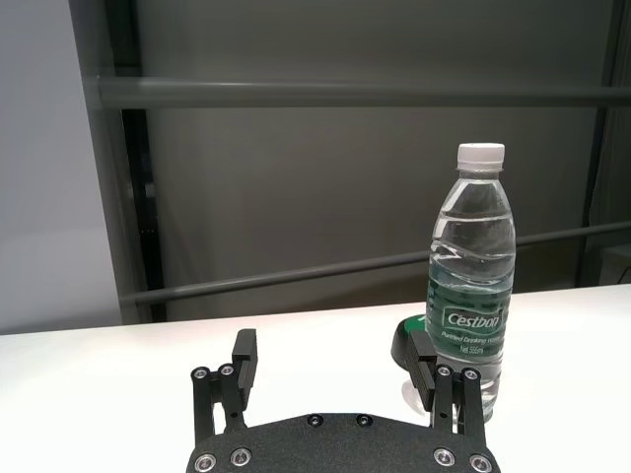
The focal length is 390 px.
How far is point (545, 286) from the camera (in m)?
1.319
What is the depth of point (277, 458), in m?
0.092
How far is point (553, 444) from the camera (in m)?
0.287
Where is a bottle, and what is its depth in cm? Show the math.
Location: (471, 260)
Edge pixels: (429, 276), (511, 284)
Size in pixels = √((511 − 429)² + (284 − 276)²) = 82 px
True size ≈ 5.6 cm
Depth = focal length × true size ÷ size in pixels = 390 × 5.6 ÷ 82 = 26.6 cm
